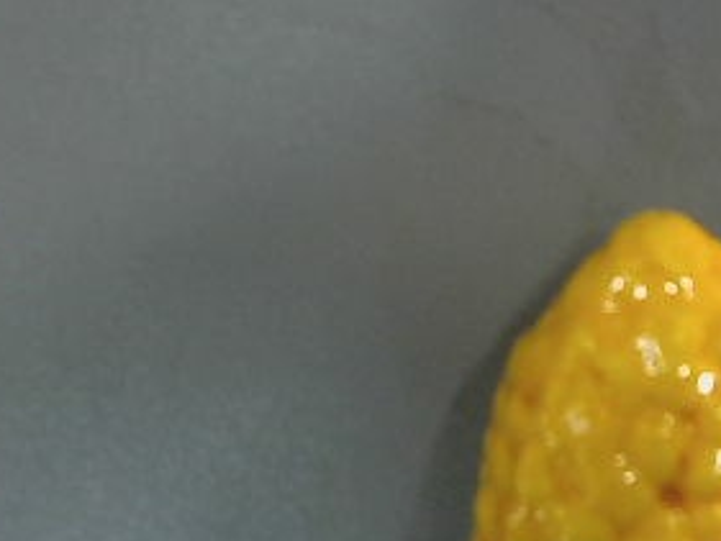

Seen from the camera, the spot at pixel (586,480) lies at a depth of 12.8 cm.
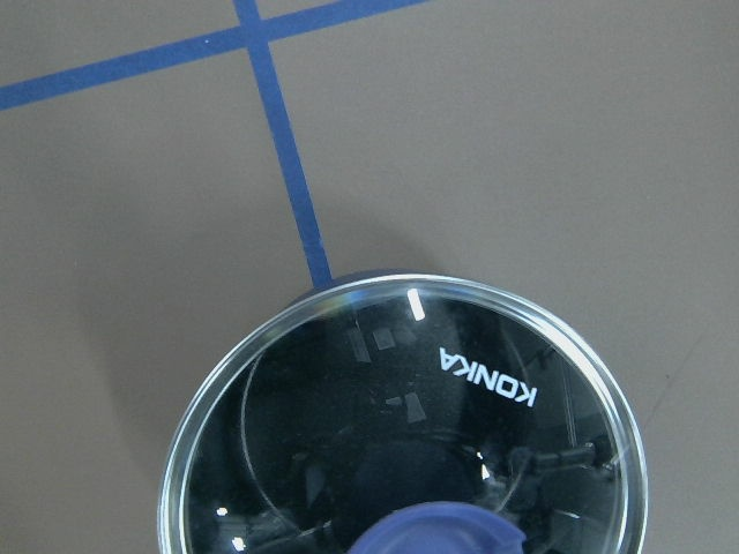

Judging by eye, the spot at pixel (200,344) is 26.6 cm from the camera.
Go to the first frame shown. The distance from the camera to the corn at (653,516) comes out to 12.6 cm.
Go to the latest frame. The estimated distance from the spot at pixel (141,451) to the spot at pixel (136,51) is 19.4 cm.
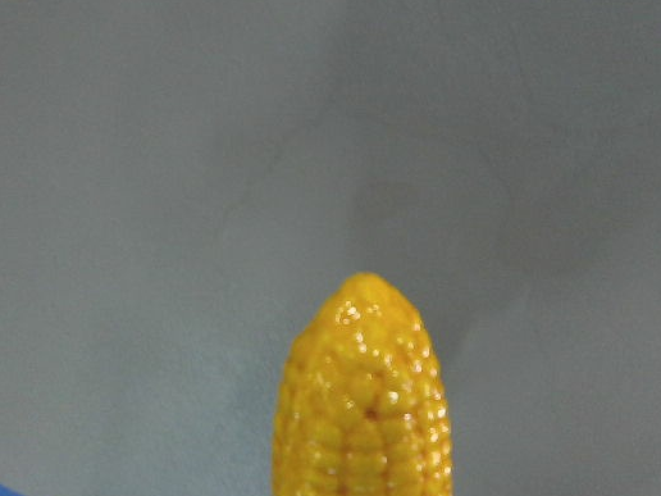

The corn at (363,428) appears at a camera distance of 13.9 cm.
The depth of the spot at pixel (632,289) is 20.5 cm.
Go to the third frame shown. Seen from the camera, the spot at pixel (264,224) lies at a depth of 21.1 cm.
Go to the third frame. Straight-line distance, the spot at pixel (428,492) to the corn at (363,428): 2.3 cm.
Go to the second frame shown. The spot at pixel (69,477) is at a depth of 27.0 cm.
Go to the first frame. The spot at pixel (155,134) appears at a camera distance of 14.3 cm.
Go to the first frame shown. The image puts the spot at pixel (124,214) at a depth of 14.7 cm.
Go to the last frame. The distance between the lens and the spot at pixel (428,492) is 14.3 cm.
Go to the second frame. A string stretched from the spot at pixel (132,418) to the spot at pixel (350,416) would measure 12.0 cm.
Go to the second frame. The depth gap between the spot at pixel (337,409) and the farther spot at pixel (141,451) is 4.8 cm.
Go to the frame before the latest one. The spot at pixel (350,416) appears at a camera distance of 22.3 cm.
